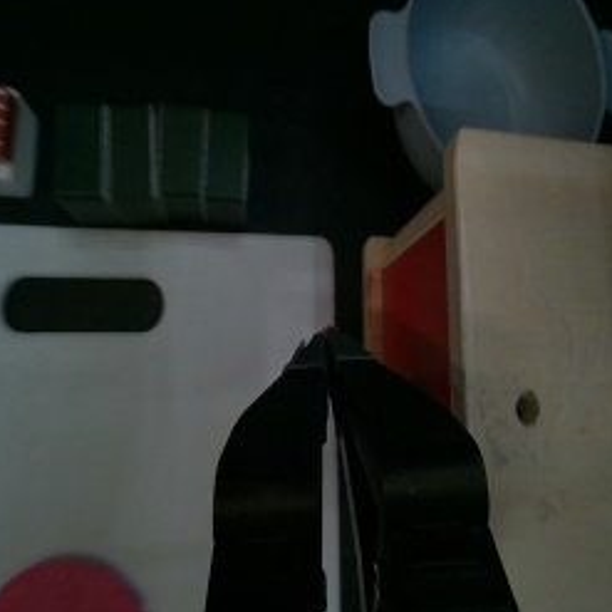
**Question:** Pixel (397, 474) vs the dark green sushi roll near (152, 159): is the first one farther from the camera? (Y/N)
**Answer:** N

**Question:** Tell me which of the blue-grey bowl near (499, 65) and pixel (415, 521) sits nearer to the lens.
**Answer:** Pixel (415, 521)

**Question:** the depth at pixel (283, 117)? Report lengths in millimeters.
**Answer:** 228 mm

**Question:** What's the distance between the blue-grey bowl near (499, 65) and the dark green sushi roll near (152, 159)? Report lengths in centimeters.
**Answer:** 21.8 cm

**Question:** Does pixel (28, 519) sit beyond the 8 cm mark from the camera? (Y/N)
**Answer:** Y

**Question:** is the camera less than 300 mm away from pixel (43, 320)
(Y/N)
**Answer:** Y

